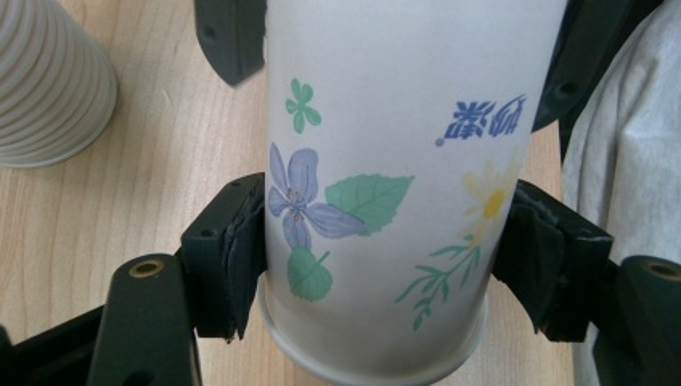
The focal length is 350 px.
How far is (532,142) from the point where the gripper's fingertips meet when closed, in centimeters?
12.3

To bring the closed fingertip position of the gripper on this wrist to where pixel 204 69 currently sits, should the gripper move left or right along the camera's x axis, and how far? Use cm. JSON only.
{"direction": "left", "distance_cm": 7.8}

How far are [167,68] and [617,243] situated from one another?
0.228 meters

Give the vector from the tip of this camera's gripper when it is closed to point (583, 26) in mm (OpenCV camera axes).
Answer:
(39, -35, -42)

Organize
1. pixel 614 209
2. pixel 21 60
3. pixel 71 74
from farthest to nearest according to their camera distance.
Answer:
pixel 614 209 > pixel 71 74 > pixel 21 60

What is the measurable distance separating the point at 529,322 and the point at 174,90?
20.7 centimetres

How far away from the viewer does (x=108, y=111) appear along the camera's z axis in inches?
6.40

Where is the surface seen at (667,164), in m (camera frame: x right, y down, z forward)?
(0.143, -0.012, 0.152)

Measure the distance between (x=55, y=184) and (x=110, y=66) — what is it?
60 mm

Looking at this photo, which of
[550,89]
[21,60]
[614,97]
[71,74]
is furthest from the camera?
[614,97]

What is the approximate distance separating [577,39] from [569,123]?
0.546 feet

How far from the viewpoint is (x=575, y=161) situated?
0.636 ft

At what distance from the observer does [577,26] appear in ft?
0.227

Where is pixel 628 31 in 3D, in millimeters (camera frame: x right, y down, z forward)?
(172, -97, 207)

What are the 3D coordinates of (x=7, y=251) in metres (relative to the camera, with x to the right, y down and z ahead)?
(-0.143, 0.025, 0.149)

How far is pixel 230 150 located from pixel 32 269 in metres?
0.097

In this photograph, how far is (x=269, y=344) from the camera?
0.153m

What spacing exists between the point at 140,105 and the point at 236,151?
0.052 metres

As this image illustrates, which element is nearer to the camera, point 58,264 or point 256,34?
point 256,34

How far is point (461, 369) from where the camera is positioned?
0.160 m

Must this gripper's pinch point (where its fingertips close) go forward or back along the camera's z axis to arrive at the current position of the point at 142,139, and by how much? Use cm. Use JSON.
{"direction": "forward", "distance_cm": 5.3}

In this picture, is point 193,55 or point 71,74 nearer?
point 71,74

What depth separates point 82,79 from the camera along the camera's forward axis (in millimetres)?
143

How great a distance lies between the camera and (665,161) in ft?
0.501

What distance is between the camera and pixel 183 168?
164mm

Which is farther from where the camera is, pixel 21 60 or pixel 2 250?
pixel 2 250

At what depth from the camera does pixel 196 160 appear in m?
0.166
